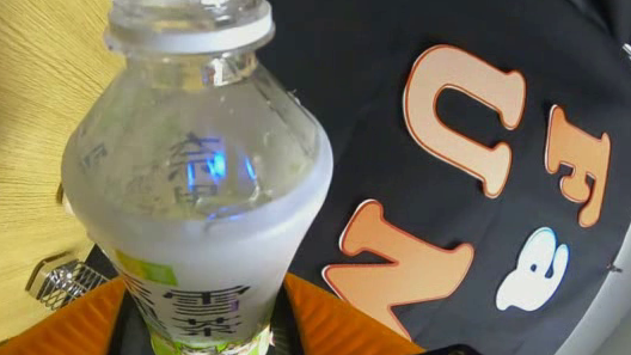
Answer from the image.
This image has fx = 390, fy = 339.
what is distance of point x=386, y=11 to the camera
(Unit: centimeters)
78

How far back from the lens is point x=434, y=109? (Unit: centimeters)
78

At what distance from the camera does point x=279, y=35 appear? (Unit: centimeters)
72

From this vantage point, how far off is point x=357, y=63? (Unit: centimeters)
75

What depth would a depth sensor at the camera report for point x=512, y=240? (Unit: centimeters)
80

